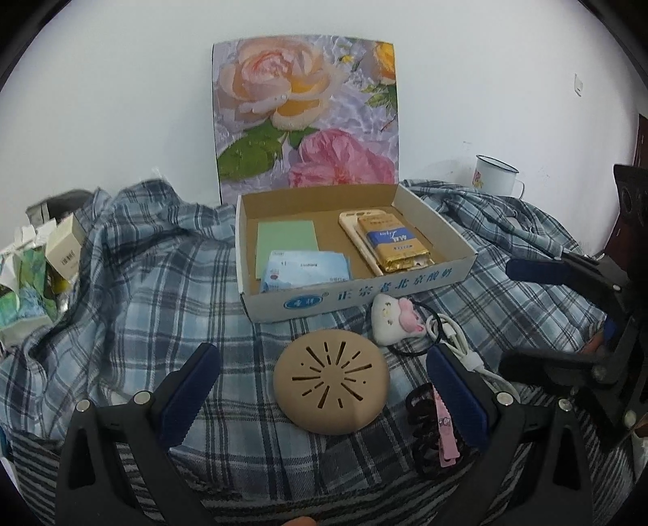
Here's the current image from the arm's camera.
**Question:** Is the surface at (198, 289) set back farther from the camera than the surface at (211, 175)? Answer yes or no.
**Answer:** No

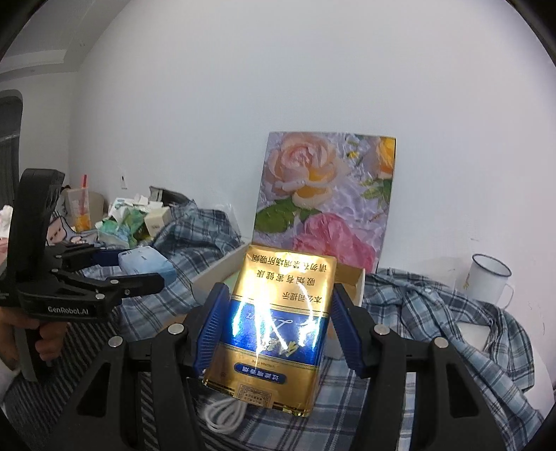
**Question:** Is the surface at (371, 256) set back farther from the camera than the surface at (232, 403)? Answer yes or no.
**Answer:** Yes

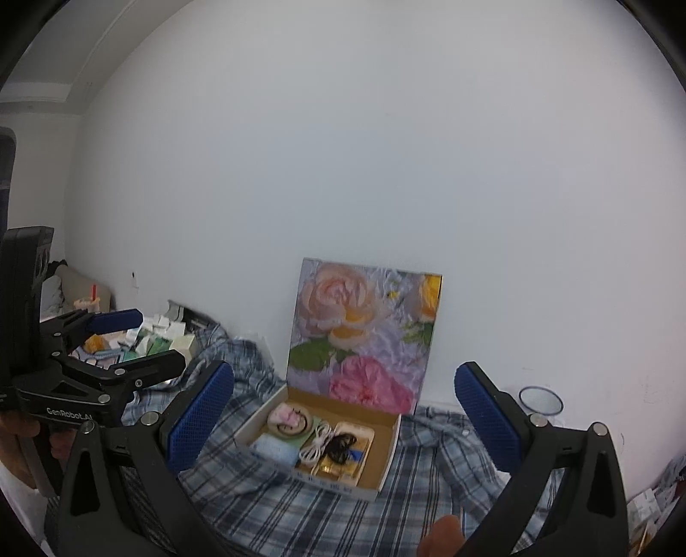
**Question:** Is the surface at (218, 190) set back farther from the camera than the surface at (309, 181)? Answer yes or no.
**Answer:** Yes

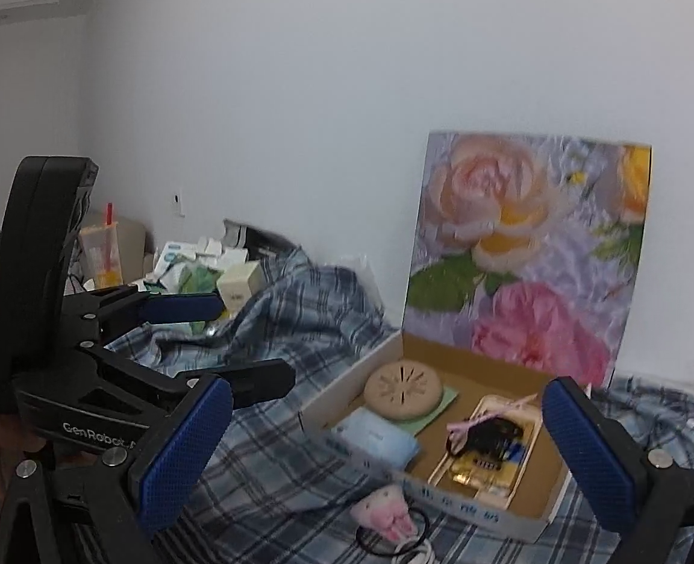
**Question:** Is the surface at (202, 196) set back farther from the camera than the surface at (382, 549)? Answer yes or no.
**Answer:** Yes

